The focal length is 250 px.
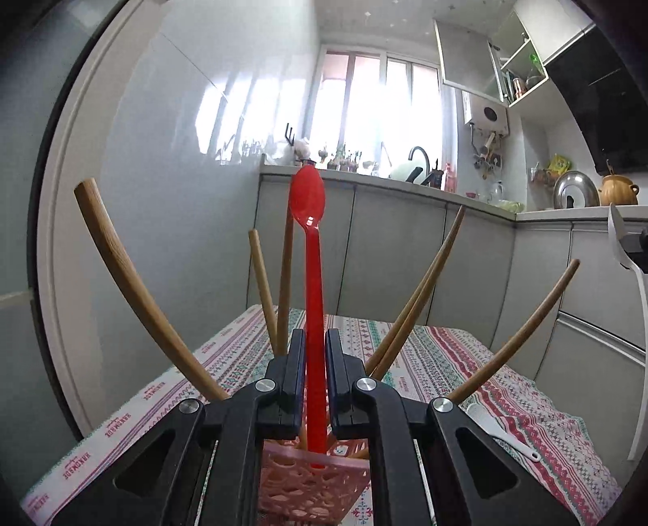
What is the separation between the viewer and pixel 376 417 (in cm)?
6.1

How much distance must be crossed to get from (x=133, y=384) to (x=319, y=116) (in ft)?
6.316

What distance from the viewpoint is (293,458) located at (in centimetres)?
9.4

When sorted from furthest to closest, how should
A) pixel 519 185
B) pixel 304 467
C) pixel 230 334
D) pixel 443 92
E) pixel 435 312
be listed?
pixel 443 92 → pixel 519 185 → pixel 435 312 → pixel 230 334 → pixel 304 467

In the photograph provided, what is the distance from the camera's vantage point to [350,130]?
5.266 ft

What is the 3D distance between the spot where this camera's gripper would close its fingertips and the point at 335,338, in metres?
0.026

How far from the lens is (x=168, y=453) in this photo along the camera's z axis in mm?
42

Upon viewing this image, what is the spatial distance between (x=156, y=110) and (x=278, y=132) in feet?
2.771

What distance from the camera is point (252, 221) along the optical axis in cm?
101.1

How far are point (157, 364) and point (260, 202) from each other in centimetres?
76.6

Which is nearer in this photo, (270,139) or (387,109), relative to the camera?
(270,139)

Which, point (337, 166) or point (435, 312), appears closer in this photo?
point (435, 312)

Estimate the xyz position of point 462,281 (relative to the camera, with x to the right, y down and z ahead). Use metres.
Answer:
(0.654, 0.034, 0.977)

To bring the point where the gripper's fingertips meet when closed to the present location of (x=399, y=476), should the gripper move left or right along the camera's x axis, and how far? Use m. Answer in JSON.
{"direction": "right", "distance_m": 0.019}

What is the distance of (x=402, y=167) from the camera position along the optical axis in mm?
1243

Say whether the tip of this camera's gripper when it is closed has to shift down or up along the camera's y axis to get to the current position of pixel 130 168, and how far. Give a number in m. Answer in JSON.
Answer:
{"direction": "up", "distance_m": 0.228}

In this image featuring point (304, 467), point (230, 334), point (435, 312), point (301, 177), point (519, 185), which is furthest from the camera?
point (519, 185)

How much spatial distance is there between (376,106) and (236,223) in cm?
149.6

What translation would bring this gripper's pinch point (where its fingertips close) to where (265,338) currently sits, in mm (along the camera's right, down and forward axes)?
(-93, 84, 312)

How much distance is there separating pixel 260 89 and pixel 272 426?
105.6cm

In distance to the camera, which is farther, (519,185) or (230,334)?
(519,185)

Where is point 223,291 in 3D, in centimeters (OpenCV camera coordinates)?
(-33.2, 6.5, 84.8)

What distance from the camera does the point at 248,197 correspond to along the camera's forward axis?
926 millimetres

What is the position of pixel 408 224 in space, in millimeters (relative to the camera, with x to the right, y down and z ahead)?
(380, -204, 971)

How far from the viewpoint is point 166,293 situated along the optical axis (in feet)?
1.713

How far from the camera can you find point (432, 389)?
32.5cm

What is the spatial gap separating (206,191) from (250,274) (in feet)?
1.672
